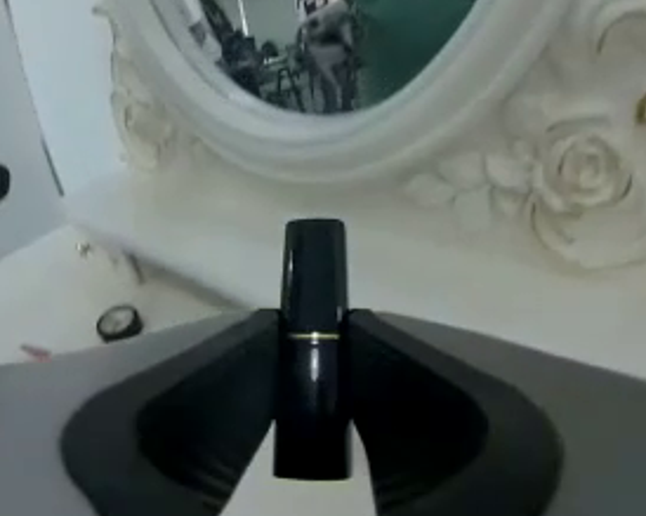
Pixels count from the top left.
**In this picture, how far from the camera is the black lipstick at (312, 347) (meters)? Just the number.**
0.116

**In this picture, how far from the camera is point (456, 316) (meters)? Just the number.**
0.257

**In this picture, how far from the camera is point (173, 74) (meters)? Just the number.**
0.342

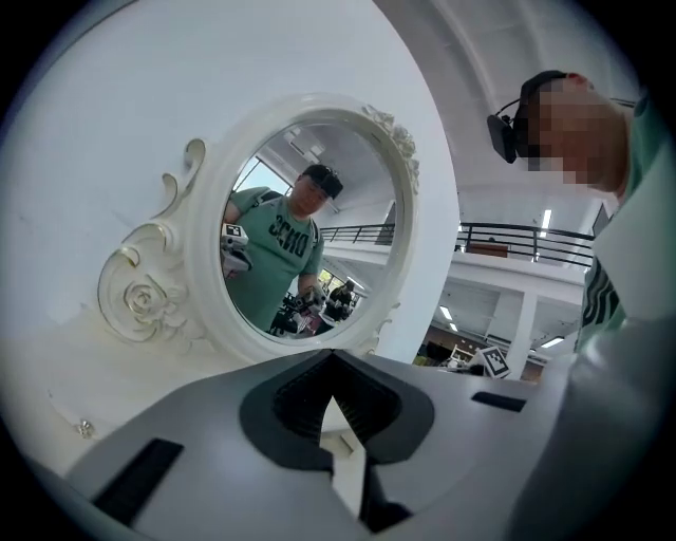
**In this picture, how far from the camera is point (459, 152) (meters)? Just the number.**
2.864

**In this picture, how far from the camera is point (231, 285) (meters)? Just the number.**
0.242

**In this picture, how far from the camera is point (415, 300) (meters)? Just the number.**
0.611

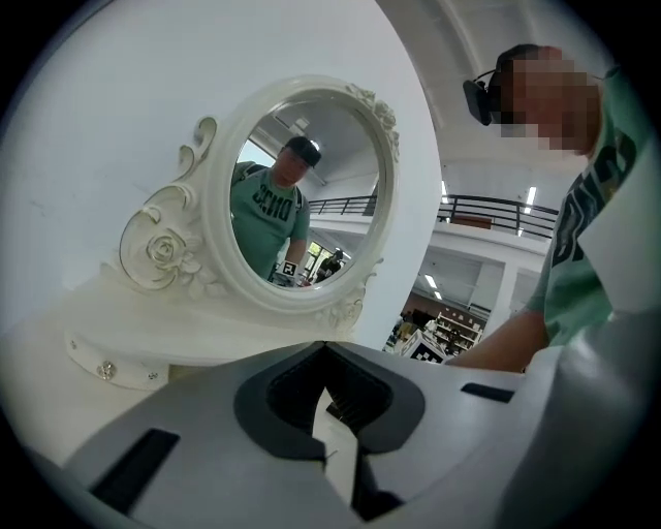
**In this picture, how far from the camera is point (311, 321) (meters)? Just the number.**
0.420

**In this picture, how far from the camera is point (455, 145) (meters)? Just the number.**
2.746

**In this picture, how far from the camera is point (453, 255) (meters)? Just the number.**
2.545

